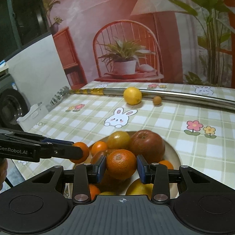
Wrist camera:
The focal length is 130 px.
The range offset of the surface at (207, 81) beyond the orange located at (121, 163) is 45.9 cm.
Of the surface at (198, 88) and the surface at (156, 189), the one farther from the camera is the surface at (198, 88).
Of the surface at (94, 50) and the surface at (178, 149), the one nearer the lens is the surface at (178, 149).
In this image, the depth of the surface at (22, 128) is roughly 104.1 cm.
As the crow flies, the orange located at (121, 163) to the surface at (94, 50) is 81.3 cm.
